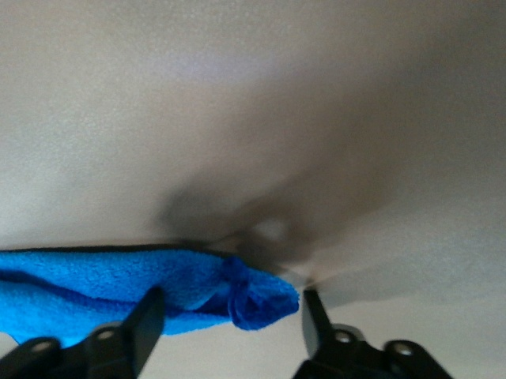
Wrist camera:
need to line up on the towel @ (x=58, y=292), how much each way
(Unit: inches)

left 3.7 inches and up 0.2 inches

